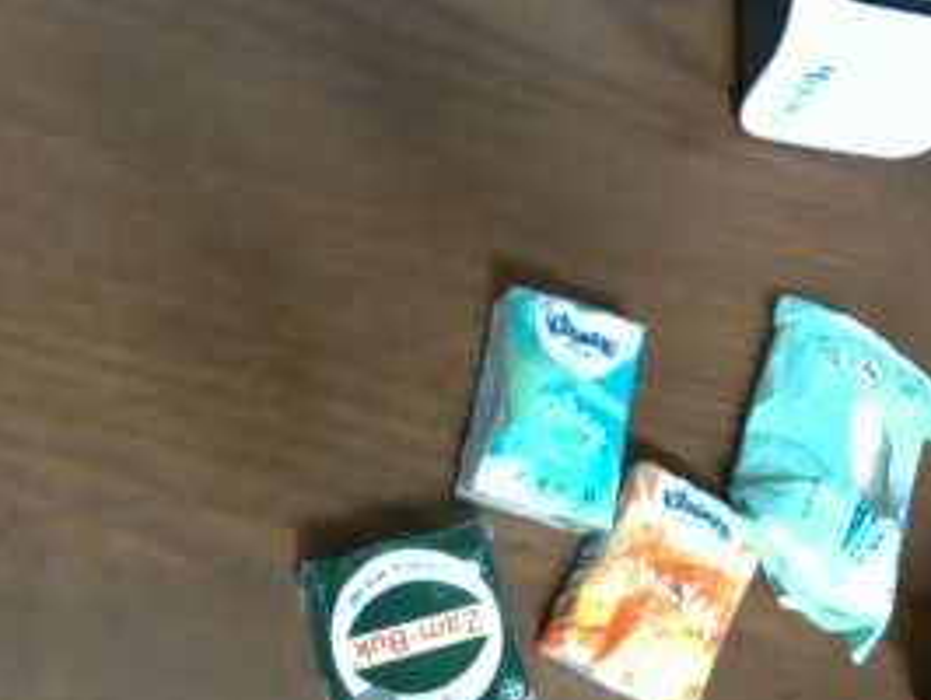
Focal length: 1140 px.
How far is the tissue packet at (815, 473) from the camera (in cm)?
39.1
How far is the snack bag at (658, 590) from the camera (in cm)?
38.9
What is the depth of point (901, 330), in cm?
45.4
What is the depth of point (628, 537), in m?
0.381
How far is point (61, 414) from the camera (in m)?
0.375
